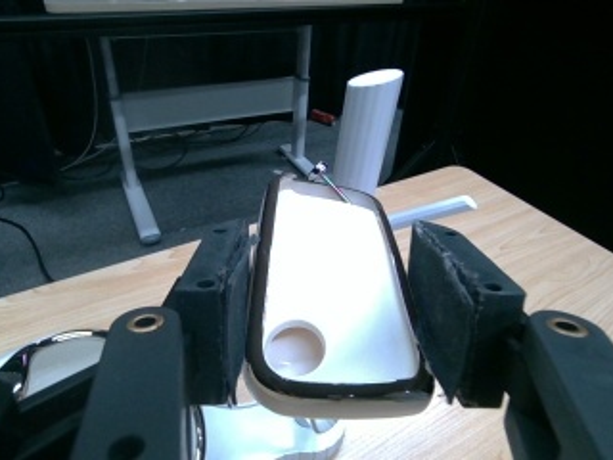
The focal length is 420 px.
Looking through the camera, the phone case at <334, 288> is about 9.4 centimetres away.
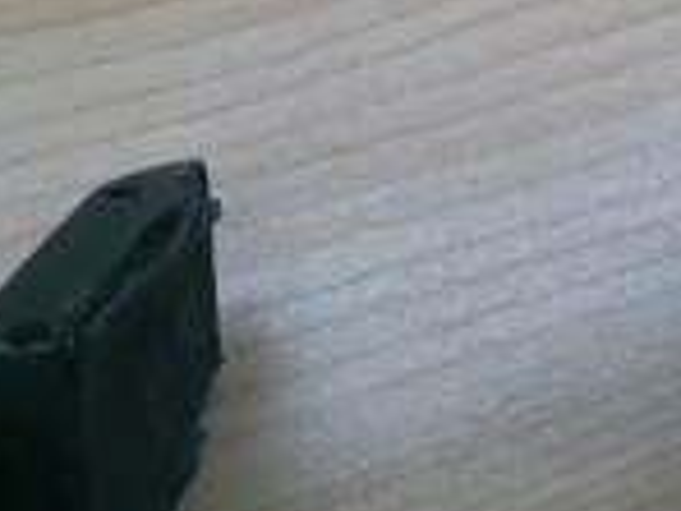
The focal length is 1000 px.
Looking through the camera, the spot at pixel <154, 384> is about 7.8 centimetres away.
